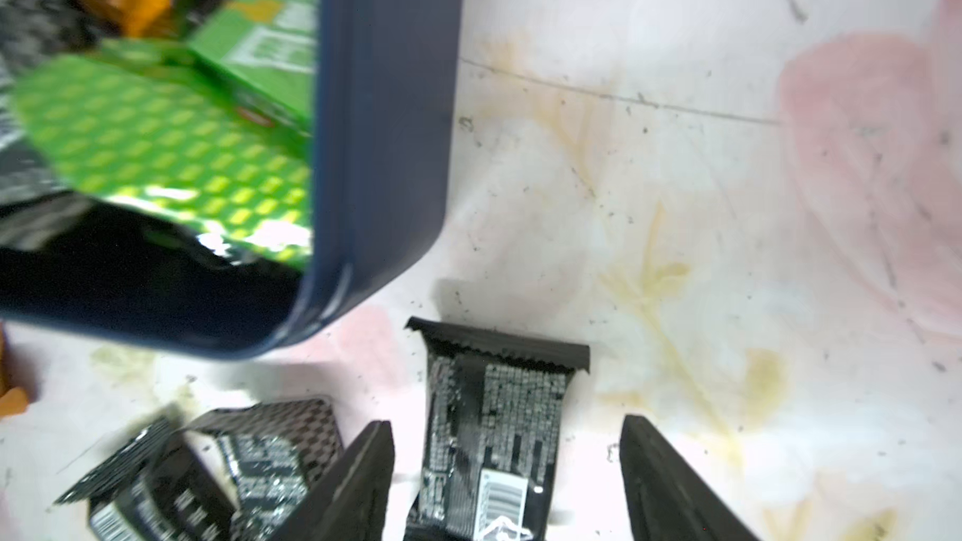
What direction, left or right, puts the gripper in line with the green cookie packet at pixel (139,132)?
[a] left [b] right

[a] left

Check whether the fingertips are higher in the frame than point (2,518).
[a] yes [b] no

[a] yes

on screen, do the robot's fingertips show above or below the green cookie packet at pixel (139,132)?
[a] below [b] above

[a] below

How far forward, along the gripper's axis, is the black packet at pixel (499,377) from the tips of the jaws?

1.4 cm

